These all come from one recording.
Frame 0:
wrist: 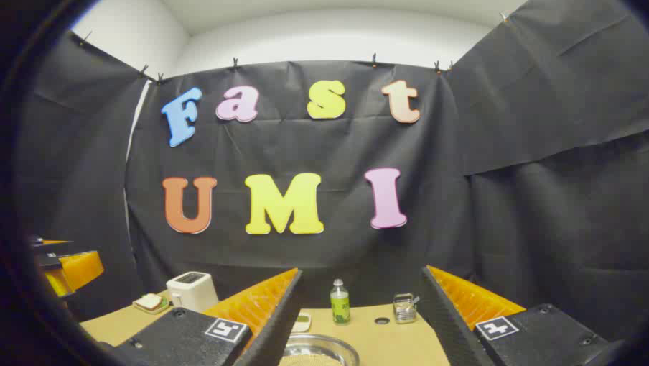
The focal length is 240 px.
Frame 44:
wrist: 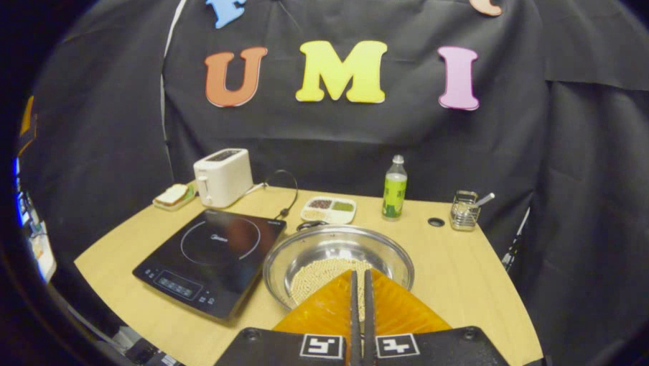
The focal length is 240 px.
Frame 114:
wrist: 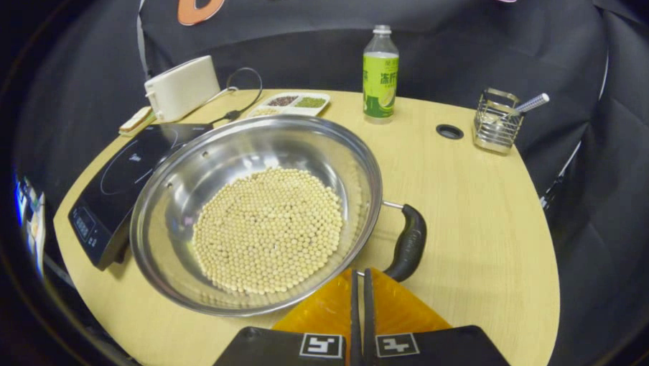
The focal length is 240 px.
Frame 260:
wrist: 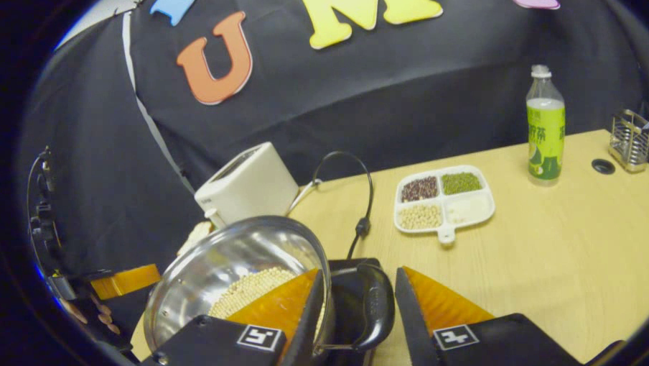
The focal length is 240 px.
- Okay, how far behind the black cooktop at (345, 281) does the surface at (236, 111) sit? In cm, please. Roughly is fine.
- About 40 centimeters.
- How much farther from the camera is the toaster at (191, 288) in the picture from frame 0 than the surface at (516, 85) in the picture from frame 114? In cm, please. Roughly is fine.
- 19 centimeters.
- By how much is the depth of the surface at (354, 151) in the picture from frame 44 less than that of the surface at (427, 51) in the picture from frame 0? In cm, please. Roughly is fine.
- 56 centimeters.
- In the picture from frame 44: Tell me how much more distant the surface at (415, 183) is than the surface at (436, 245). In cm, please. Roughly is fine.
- About 36 centimeters.
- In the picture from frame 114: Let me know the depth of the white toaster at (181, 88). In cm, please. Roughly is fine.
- About 49 centimeters.
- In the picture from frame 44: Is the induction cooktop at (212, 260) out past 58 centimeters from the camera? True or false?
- False.
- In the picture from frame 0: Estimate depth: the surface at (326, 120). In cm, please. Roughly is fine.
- About 117 centimeters.
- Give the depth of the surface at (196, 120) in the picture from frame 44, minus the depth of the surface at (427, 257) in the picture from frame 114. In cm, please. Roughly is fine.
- 69 centimeters.
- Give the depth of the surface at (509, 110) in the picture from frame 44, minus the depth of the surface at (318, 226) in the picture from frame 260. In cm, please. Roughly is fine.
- 26 centimeters.
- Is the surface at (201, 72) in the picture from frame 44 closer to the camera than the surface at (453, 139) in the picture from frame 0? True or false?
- True.
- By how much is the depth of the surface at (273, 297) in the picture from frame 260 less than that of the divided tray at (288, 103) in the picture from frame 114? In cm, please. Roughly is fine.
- 41 centimeters.
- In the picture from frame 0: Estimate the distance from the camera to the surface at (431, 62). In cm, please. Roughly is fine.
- About 144 centimeters.
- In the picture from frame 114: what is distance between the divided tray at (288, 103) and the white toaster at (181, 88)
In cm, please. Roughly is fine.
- About 32 centimeters.
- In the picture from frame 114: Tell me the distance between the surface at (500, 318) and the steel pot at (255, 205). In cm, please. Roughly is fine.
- About 31 centimeters.
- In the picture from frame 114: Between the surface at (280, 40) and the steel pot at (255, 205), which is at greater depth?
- The surface at (280, 40).
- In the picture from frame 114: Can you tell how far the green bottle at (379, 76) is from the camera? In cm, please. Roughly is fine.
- About 35 centimeters.
